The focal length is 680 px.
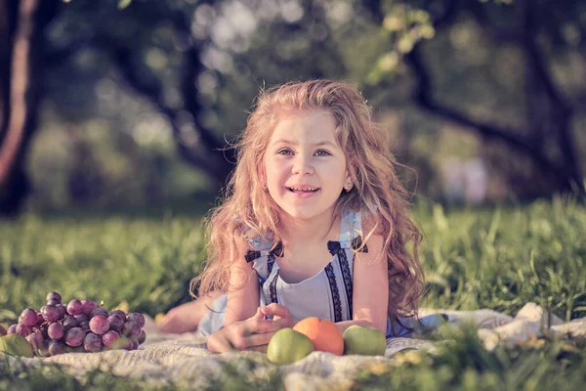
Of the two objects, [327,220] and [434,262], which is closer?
[327,220]

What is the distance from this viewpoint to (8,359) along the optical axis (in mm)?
2420

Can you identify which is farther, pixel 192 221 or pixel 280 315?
pixel 192 221

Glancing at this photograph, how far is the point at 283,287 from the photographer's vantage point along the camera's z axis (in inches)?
118

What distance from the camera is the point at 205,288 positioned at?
342cm

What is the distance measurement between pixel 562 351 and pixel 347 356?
0.69m

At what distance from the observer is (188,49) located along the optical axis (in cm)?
1061

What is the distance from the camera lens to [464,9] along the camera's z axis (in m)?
9.91

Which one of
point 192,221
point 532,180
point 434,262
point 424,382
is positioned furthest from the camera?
point 532,180

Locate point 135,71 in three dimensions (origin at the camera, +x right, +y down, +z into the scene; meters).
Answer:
(-2.59, -2.03, 11.14)

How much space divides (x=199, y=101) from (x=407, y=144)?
22.2ft

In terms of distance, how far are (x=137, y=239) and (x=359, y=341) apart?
12.2 feet

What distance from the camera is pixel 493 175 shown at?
53.6 ft

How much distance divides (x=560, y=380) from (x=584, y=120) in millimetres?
19438

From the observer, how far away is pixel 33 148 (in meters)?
20.3

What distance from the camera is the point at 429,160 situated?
58.5 ft

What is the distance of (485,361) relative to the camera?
6.15 ft

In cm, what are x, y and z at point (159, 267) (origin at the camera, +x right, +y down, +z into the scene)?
(-85, 46, 434)

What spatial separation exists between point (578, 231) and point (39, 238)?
506 cm

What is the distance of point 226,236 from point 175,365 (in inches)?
39.8

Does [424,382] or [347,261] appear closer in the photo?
[424,382]

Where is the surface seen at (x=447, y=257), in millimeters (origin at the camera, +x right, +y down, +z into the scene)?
(942, 377, 4121)

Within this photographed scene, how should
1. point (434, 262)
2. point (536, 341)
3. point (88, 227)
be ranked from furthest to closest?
point (88, 227)
point (434, 262)
point (536, 341)
